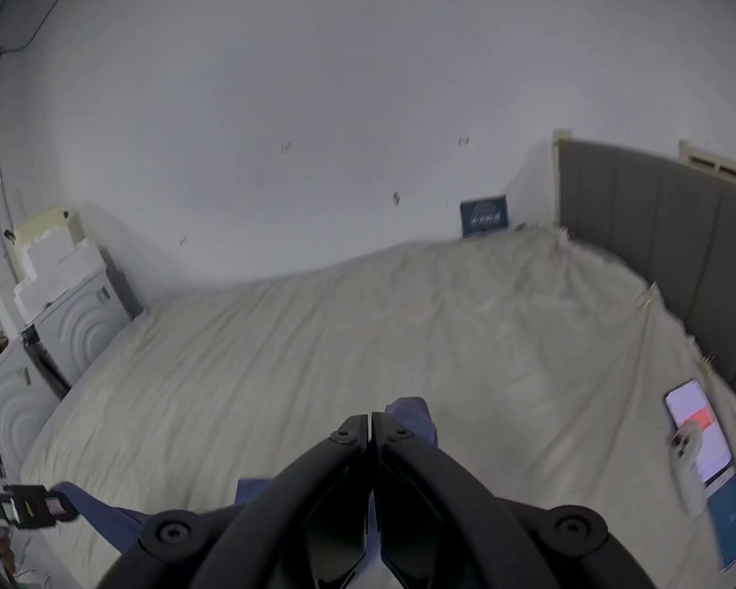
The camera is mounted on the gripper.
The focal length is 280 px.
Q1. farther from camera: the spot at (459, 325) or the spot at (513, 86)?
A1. the spot at (513, 86)

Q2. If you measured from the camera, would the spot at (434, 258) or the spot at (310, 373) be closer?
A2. the spot at (310, 373)

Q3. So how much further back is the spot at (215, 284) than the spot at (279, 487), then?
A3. 1.176 metres

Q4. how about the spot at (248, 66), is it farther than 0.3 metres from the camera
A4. yes

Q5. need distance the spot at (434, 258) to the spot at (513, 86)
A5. 0.685 metres

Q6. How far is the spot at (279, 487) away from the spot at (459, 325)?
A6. 0.534 metres

